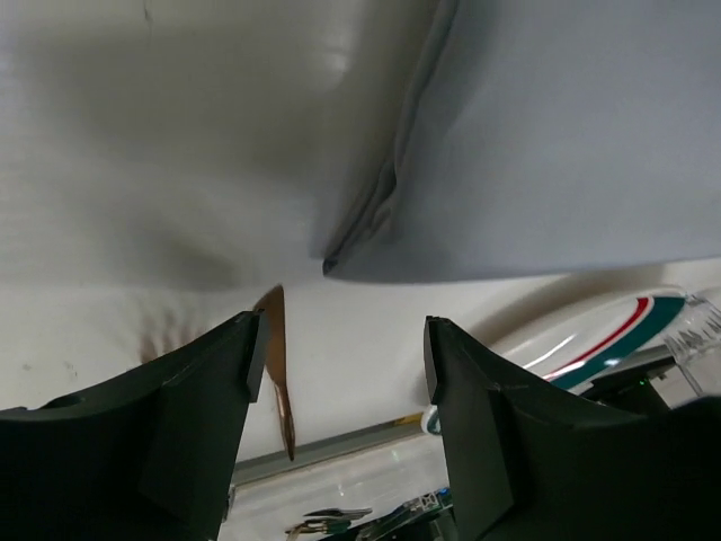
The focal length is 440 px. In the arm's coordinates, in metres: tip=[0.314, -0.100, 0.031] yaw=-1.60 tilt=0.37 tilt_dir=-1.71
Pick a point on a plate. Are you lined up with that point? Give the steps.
Plate: at (581, 338)
Going straight down, the gripper lands at: (322, 274)
Gap right in the image: about 0.200 m
Gap up in the image: about -0.173 m
Image right, in the arm's axes = (cos(yaw), sin(yaw)) = (cos(-1.60), sin(-1.60)) = (-0.029, -1.000)
Image up, in the arm's axes = (-sin(yaw), cos(yaw)) = (1.000, -0.029)
Move = gap right * image right + gap up * image up = 0.200 * (-0.029, -1.000) + (-0.173) * (1.000, -0.029) = (-0.179, -0.195) m
New position = tip + move = (0.314, -0.100) + (-0.179, -0.195) = (0.135, -0.295) m
Length of the move = sqrt((-0.179)^2 + (-0.195)^2) = 0.265 m
Lined up (within 0.02 m)? 0.265 >= 0.02, so no
